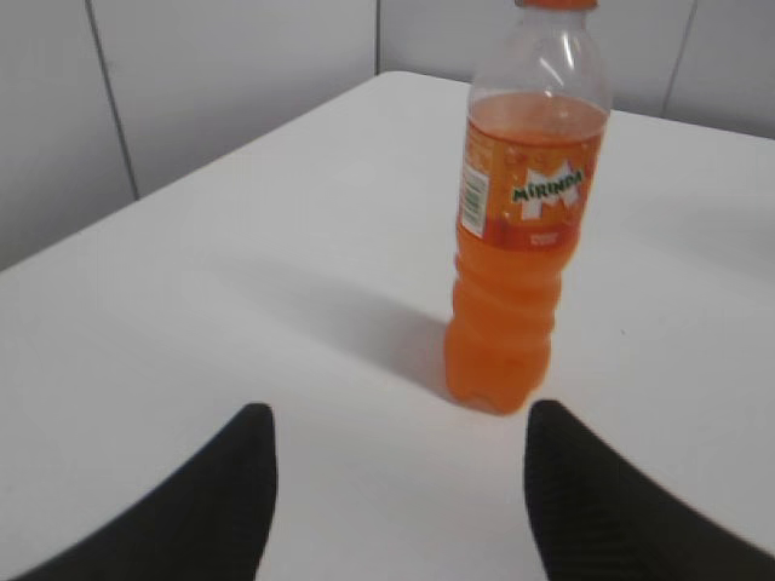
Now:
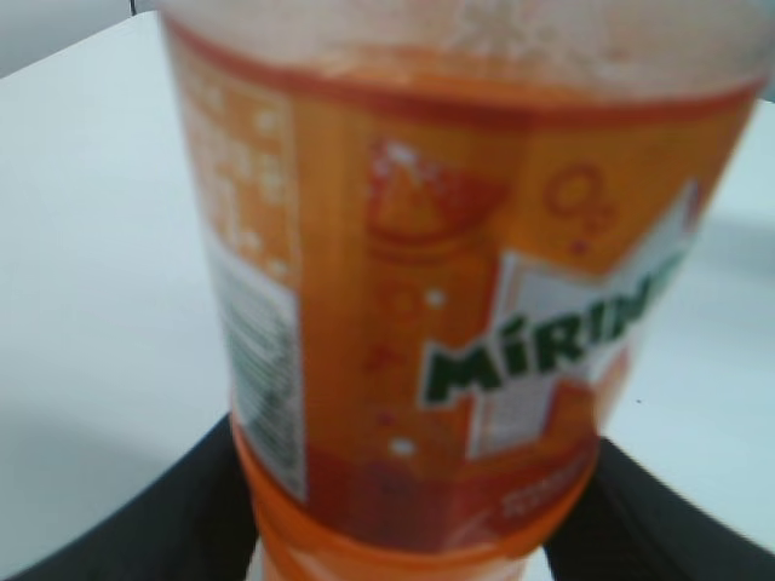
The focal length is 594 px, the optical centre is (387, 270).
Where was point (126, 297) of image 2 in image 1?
[390, 234]
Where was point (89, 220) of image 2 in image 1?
[370, 197]
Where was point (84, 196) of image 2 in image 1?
[367, 185]
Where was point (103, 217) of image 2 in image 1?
[377, 196]
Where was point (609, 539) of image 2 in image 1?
on the gripper
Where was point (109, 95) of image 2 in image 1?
[378, 130]
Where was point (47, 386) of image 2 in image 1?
[356, 264]
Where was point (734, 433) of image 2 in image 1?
[716, 342]
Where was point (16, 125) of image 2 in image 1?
[330, 144]
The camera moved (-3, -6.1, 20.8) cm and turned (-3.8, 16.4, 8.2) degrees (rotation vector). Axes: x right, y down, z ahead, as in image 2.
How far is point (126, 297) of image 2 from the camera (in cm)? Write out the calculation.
Same point in image 1: (390, 234)
Lens distortion: small
Corrected for the turn = (390, 234) rotated by (3.8, -16.4, -8.2) degrees = (207, 204)
Shift in y = 204 - 297 = -93 px
Pixels from centre = 204 - 270 = -66 px
Depth = (focal length × move down - pixels from centre × move ahead) / shift = (594 × (-6.1) - (-66) × 20.8) / (-93) = (-3623.4 - (-1372.8)) / (-93) = -2250.6 / (-93) = 24.2 cm
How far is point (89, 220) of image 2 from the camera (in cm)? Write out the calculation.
Same point in image 1: (370, 197)
Lens distortion: small
Corrected for the turn = (370, 197) rotated by (3.8, -16.4, -8.2) degrees = (179, 168)
Shift in x = 179 - 89 = 90 px
Pixels from centre = 179 - 387 = -208 px
Depth = (focal length × move right - pixels from centre × move ahead) / shift = (594 × (-3) - (-208) × 20.8) / 90 = (-1782 - (-4326.4)) / 90 = 2544.4 / 90 = 28.3 cm
